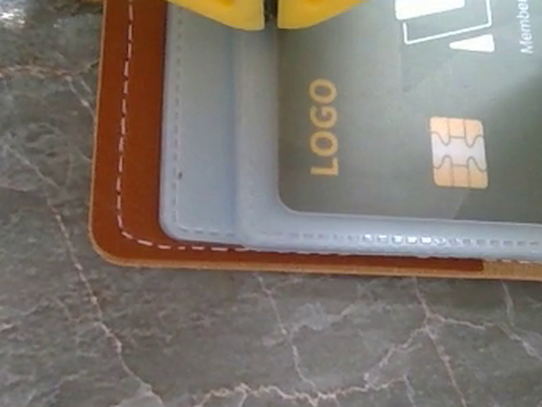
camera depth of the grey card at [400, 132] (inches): 4
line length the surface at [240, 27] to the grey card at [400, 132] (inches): 1
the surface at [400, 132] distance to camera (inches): 4
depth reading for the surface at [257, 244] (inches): 3
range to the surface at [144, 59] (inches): 4
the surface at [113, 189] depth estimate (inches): 3
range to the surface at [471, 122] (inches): 4
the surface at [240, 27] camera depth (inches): 3
